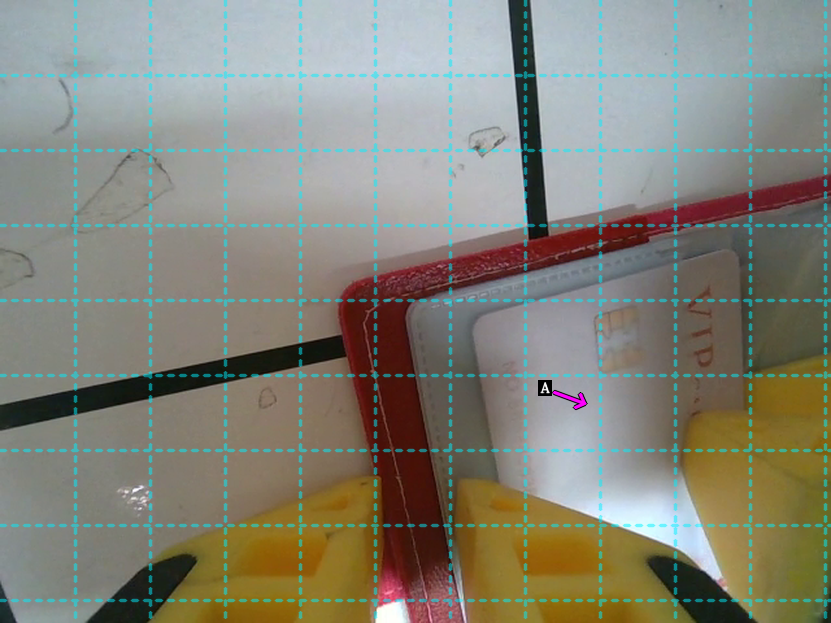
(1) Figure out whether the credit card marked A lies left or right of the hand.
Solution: right
